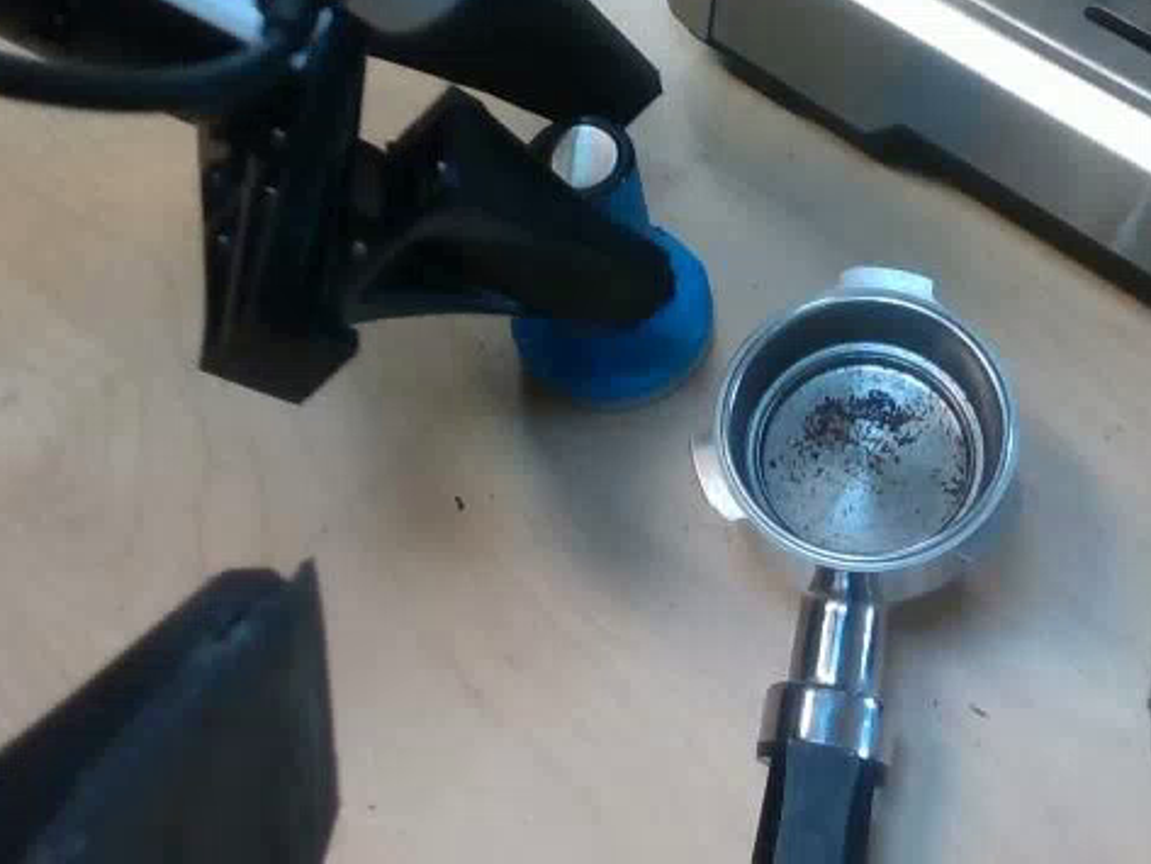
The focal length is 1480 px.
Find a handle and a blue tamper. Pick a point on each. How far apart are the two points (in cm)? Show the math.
Handle: at (816, 821), depth ≈ 28.0 cm
Blue tamper: at (609, 366), depth ≈ 36.0 cm
Difference in the image plane ≈ 9.3 cm
Depth difference = 36.0 - 28.0 = 8.0 cm
Total distance = sqrt(difference in the image plane^2 + depth difference^2) = sqrt(9.3^2 + 8.0^2) = 12.3 cm
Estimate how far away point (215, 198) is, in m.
0.28
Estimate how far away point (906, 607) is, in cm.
33.7
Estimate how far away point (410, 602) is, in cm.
34.6
